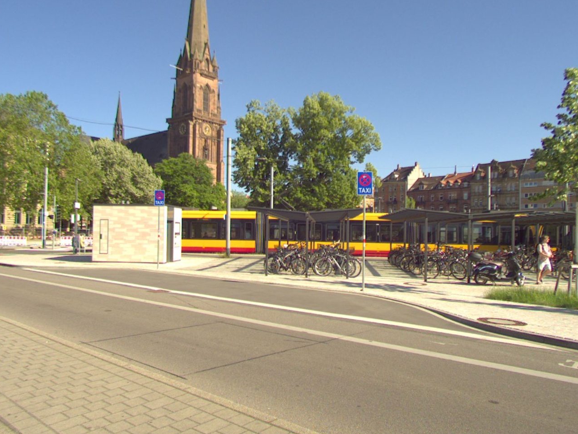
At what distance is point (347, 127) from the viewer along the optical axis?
6332 cm

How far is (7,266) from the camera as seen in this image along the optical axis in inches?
793

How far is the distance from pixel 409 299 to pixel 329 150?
49.2 m

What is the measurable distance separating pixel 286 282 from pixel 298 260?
286 centimetres

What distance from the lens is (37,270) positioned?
19.0 metres

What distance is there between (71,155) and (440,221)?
57.6 m

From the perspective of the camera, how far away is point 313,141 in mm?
63059

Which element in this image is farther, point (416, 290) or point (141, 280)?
point (141, 280)

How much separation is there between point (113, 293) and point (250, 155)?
50.3 metres

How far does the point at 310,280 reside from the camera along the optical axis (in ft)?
53.9

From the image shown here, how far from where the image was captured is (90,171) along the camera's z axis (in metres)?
65.2

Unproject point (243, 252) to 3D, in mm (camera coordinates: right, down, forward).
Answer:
(-3354, 2523, 33139)

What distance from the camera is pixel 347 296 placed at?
11.5m

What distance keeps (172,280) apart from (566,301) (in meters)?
11.3

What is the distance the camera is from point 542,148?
12.5 meters

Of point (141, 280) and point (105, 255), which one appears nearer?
point (141, 280)

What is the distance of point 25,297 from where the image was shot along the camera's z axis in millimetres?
10332

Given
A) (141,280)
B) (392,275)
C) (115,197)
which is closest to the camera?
(141,280)

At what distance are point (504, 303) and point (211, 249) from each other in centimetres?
2488

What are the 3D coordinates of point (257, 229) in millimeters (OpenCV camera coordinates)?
(-2353, 915, 33279)

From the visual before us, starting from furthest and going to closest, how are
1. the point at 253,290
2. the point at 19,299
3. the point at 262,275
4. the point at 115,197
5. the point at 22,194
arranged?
the point at 115,197 > the point at 22,194 > the point at 262,275 > the point at 253,290 > the point at 19,299

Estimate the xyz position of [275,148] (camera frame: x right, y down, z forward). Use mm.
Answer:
(-2095, -10196, 69452)
